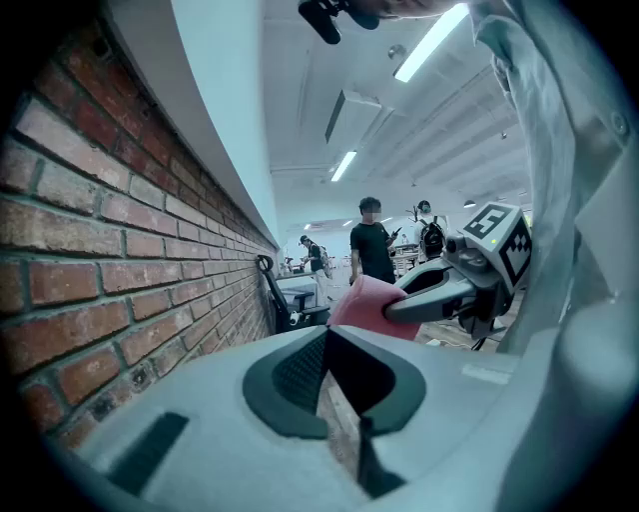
the spot at x=282, y=328 camera distance	1.31 metres
more distant of the spot at x=391, y=170 / the spot at x=331, y=173	the spot at x=391, y=170
foreground pick, the spot at x=421, y=165 vs the spot at x=220, y=199	the spot at x=220, y=199
measured depth of the spot at x=430, y=304	0.14 metres
the spot at x=367, y=159 distance to camera	3.44 metres
